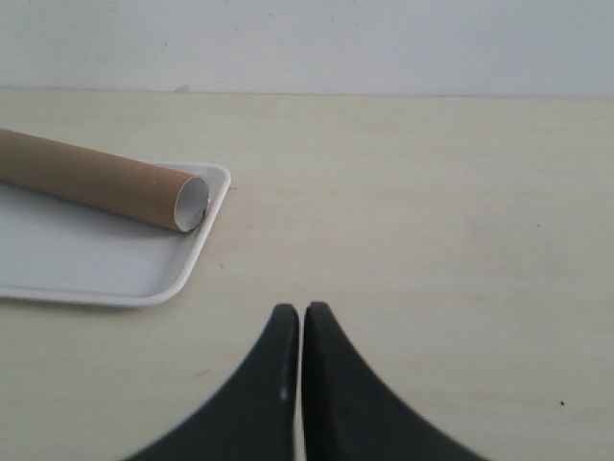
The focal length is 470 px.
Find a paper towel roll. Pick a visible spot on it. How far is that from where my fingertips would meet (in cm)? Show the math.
Where the fingertips would meet: at (303, 336), depth ≈ 12.0 cm
Paper towel roll: at (160, 196), depth ≈ 39.9 cm
Ahead = object depth - fingertip depth = 39.9 - 12.0 = 27.9 cm
Right of the fingertips ≈ -12.1 cm
Down from the fingertips ≈ -4.4 cm
Straight-line distance = sqrt(ahead^2 + right^2 + down^2) = sqrt(27.9^2 + (-12.1)^2 + (-4.4)^2) = 30.7 cm
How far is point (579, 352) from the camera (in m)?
0.32
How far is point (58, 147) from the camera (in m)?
0.45
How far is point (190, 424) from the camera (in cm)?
6.7
